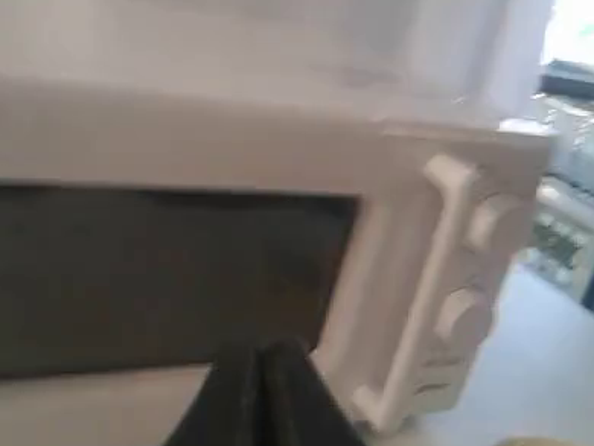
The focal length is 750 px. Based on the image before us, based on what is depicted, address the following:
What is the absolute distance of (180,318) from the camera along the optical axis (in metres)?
0.446

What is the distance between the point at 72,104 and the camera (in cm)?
33.8

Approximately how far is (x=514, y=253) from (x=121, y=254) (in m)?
0.268

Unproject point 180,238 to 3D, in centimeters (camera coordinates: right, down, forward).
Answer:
(-6.5, 0.9, 41.6)

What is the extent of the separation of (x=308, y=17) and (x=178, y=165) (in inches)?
20.69

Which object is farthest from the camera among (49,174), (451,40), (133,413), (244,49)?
(451,40)

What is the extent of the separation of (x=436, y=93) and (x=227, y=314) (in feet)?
0.799

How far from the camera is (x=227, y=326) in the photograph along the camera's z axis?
0.468m

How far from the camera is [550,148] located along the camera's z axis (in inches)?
19.82

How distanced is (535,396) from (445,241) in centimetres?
32.4

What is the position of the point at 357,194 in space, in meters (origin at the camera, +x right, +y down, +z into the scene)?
(0.036, -0.018, 0.453)

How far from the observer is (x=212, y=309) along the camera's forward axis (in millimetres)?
455

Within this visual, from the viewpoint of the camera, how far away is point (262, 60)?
0.534 meters

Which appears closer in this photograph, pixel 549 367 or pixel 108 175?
pixel 108 175

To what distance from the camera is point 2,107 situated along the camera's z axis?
0.320m

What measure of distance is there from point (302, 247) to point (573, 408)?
0.373 meters

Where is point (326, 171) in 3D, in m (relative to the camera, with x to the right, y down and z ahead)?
(0.017, -0.030, 0.432)

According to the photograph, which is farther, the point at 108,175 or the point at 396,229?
the point at 396,229

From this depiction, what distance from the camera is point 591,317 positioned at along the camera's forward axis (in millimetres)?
946

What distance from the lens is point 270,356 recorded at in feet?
0.355

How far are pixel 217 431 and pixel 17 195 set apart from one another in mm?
294

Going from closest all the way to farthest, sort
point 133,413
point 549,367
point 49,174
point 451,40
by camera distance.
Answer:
point 49,174, point 133,413, point 549,367, point 451,40

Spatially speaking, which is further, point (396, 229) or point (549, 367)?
point (549, 367)
